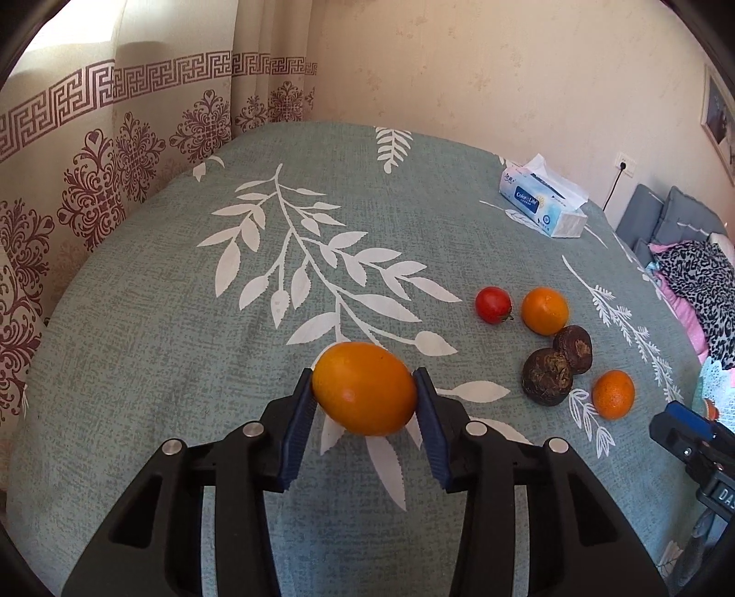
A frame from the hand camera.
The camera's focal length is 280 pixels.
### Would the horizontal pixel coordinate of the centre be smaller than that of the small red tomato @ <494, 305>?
yes

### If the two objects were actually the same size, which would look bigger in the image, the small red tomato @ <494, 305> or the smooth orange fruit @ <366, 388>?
the smooth orange fruit

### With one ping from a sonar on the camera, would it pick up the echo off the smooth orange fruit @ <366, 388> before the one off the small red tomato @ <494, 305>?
yes

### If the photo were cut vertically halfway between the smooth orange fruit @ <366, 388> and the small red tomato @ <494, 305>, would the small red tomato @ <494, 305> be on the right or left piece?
right

